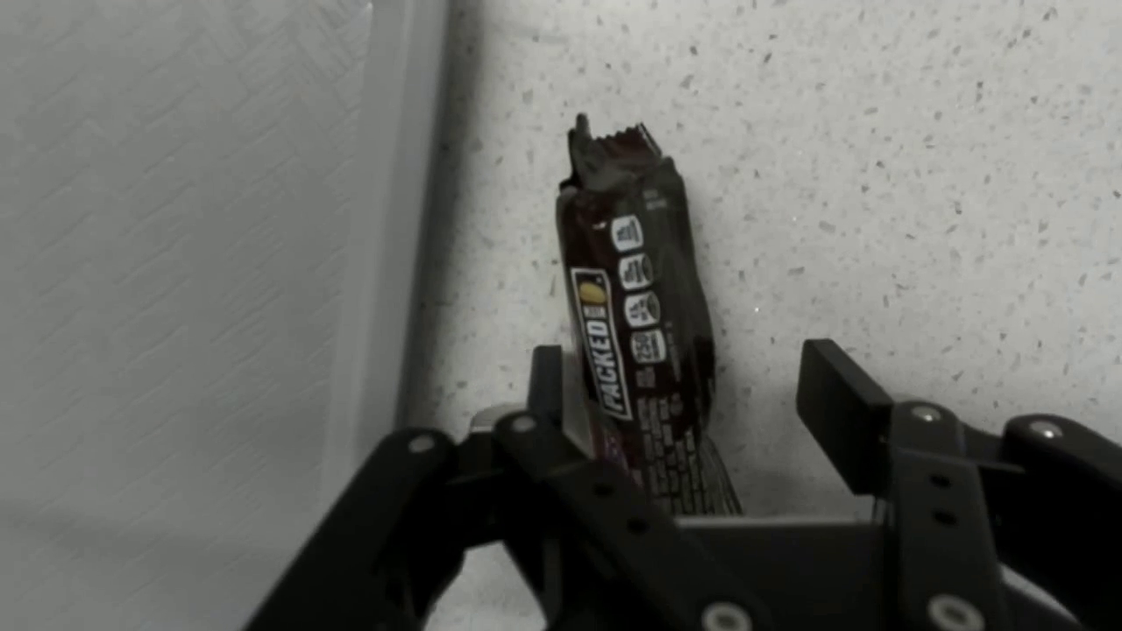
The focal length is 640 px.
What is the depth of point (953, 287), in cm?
17.5
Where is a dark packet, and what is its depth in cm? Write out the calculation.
Position in the image: (636, 299)
Opposite edges: (574, 328), (707, 306)
Size in pixels = √((707 − 574)² + (328 − 306)²) = 135 px
Actual size ≈ 3.1 cm
Distance from the camera = focal length × actual size / size in pixels = 640 × 3.1 / 135 = 14.7 cm
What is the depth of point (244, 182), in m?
0.16
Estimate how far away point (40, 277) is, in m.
0.16
